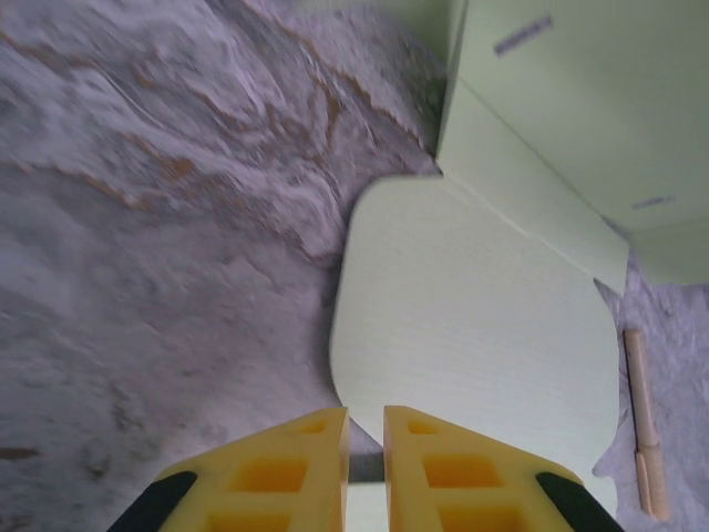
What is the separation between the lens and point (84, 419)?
0.083 metres

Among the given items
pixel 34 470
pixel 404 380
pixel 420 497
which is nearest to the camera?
pixel 420 497

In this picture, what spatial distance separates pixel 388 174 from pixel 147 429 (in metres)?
0.097

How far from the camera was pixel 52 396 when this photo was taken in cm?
7.9

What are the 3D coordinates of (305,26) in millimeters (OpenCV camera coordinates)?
(-15, -67, 120)

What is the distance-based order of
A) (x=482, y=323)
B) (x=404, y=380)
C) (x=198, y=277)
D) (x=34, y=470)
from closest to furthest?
1. (x=34, y=470)
2. (x=198, y=277)
3. (x=404, y=380)
4. (x=482, y=323)

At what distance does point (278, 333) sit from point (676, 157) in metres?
0.198

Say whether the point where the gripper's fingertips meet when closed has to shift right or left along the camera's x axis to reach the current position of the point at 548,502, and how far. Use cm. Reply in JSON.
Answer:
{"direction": "right", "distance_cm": 2.3}

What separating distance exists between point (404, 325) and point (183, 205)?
3.08 inches

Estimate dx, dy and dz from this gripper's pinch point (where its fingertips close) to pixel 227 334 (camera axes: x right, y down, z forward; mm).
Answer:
(-33, -19, 10)

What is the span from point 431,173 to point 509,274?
63 mm

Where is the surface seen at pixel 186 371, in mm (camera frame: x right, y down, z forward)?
(-38, 23, 96)

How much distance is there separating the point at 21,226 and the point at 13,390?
29 mm

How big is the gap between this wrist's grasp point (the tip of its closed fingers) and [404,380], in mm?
51

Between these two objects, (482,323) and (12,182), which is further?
(482,323)

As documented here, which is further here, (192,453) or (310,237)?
(310,237)

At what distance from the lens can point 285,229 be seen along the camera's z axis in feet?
0.374

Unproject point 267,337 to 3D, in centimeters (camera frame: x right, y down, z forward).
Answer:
(-2.3, 1.8, 10.9)

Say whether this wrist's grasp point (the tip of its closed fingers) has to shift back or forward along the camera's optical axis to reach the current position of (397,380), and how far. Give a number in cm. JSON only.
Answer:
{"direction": "forward", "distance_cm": 4.6}

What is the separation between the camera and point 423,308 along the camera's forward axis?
5.85 inches

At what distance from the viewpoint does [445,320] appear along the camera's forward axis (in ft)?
0.517

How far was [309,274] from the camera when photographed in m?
0.119

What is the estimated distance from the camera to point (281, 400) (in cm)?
11.1

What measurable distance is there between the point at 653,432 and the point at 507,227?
0.207 m

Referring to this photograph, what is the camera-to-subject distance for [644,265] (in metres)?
0.310

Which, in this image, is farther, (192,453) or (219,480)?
(192,453)

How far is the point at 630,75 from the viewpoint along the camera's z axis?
15.4 centimetres
